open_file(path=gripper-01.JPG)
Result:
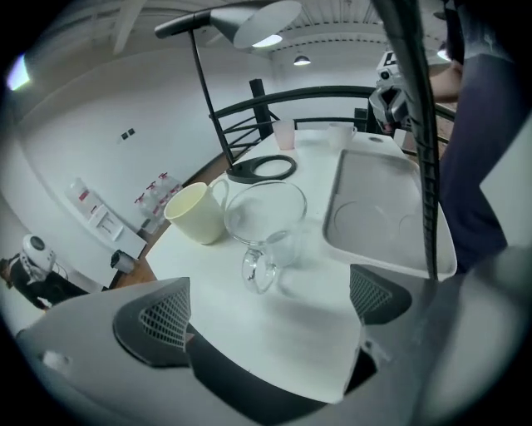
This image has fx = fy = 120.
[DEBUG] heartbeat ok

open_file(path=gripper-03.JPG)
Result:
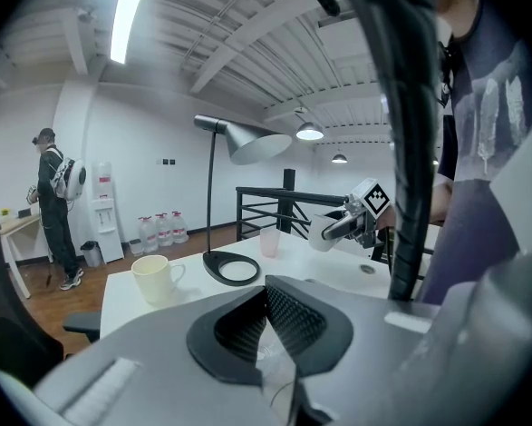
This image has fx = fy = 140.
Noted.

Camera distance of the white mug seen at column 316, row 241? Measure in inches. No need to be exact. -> About 12 in.
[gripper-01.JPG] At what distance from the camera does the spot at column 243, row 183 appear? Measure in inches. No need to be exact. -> About 13 in.
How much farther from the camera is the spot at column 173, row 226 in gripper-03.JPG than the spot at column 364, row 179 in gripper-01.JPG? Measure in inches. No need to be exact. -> 68 in.
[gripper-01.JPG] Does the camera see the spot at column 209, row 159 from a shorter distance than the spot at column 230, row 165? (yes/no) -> No.
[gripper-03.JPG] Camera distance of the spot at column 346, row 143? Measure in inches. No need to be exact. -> About 160 in.
